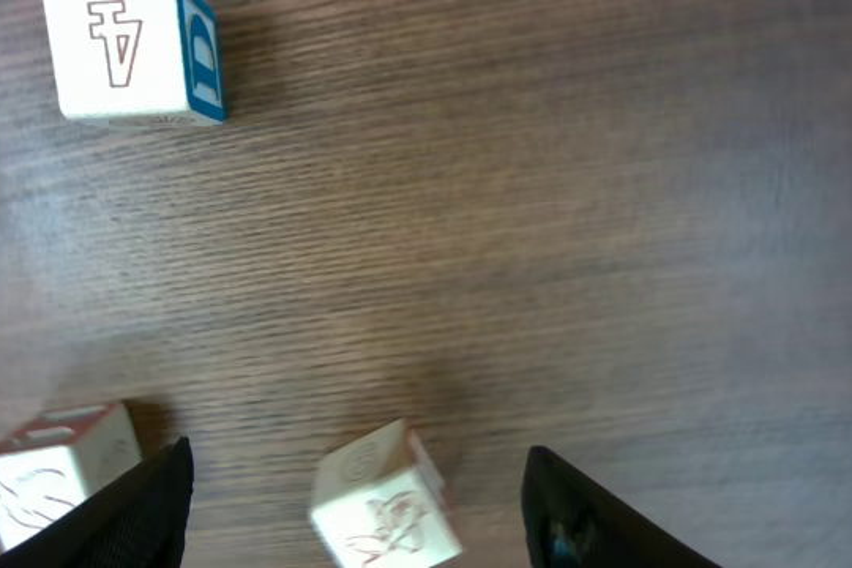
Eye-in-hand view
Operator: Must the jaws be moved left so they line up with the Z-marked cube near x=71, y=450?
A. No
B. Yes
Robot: B
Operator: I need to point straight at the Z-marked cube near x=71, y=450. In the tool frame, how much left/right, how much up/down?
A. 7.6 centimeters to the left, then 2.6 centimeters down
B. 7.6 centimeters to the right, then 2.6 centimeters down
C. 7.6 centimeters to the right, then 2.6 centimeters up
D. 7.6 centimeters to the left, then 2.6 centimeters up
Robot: A
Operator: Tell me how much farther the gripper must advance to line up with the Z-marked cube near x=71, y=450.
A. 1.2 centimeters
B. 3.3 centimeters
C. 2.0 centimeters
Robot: B
